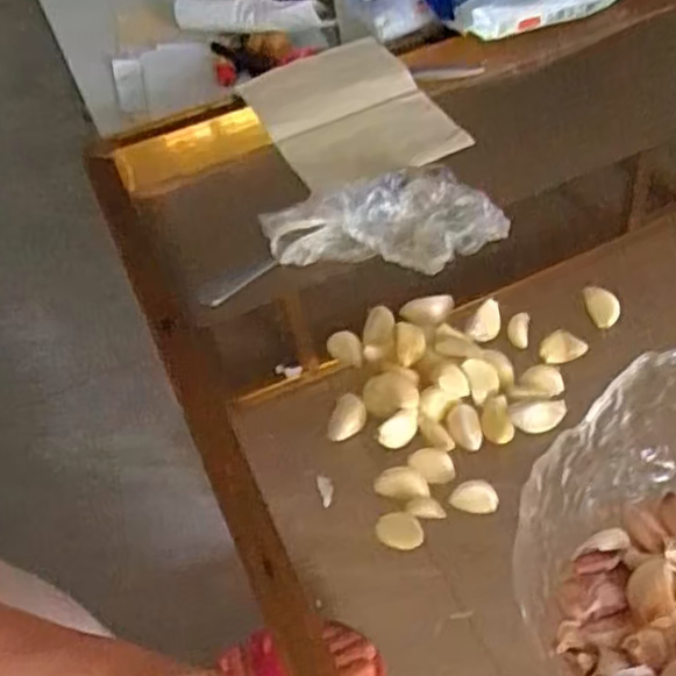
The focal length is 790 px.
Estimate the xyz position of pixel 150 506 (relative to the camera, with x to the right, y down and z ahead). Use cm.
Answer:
(-21.3, 19.4, 92.5)

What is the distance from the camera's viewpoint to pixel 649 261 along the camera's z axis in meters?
1.03

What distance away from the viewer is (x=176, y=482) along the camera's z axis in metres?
0.91

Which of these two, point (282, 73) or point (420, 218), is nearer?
point (420, 218)

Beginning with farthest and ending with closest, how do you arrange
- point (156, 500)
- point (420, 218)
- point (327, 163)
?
point (156, 500)
point (327, 163)
point (420, 218)

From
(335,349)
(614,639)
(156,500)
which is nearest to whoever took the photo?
(614,639)

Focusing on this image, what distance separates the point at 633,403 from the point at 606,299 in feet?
0.39

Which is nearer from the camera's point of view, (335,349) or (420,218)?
(335,349)

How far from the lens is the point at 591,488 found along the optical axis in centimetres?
36.3

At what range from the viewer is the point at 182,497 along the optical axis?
0.91m

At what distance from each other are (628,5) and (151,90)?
45.7 cm

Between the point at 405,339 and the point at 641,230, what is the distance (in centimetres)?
69.6

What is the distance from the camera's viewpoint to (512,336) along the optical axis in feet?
1.48

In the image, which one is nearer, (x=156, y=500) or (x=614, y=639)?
(x=614, y=639)

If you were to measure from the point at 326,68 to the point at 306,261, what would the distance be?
0.697ft

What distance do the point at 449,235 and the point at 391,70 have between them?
190mm

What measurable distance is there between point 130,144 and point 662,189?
65.9 centimetres

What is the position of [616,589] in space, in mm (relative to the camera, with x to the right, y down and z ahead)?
(122, 111, 334)

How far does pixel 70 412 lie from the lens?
1022mm

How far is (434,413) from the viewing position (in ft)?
1.39

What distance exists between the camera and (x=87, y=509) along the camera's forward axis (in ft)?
3.09

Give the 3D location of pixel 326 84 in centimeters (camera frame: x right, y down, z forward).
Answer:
(-0.8, -19.9, 63.9)

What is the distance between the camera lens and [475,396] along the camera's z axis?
0.42 metres
